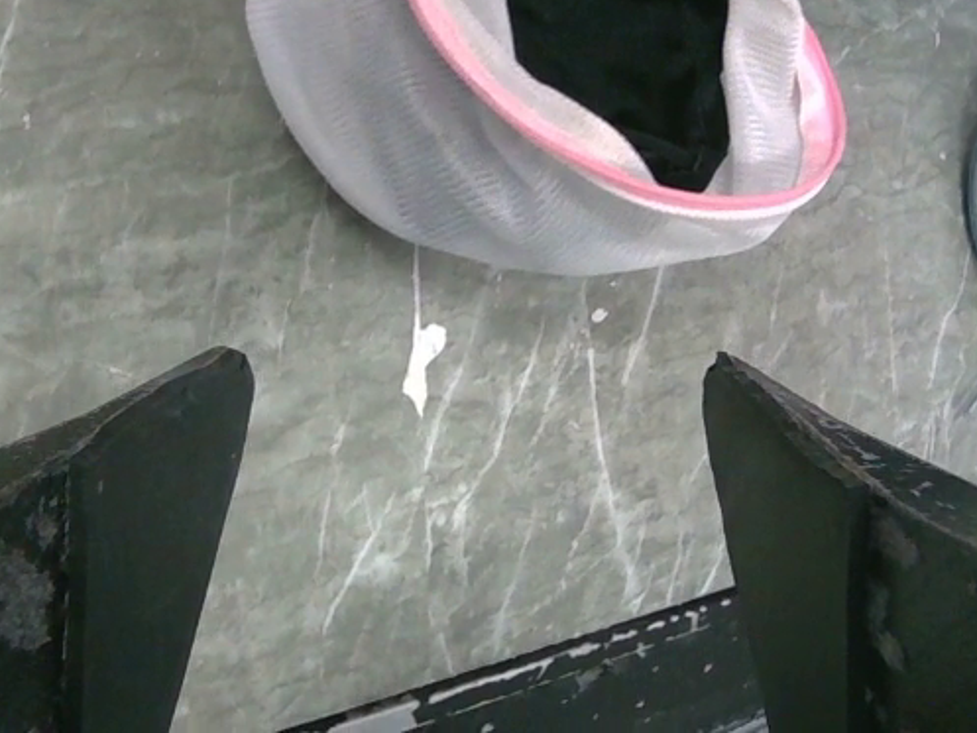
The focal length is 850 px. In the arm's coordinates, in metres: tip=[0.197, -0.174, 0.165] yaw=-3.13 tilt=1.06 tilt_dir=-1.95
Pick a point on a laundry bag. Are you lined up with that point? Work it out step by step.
Laundry bag: pixel (543, 16)
Spot straight below the gripper: (226, 335)
Offset right in the picture ~ 0.098 m
Offset up in the picture ~ 0.114 m
Picture right, in the arm's axes = (cos(yaw), sin(yaw)) = (cos(-3.13), sin(-3.13)) = (-1.000, -0.012)
Picture up, in the arm's axes = (-sin(yaw), cos(yaw)) = (0.012, -1.000)
Move = offset right * picture right + offset up * picture up = 0.098 * (-1.000, -0.012) + 0.114 * (0.012, -1.000) = (-0.097, -0.115) m
Goal = tip + move = (0.197, -0.174) + (-0.097, -0.115) = (0.100, -0.289) m
Length of the move = sqrt((-0.097)**2 + (-0.115)**2) = 0.150 m
Lined up (within 0.02 m)? 0.150 >= 0.02, so no
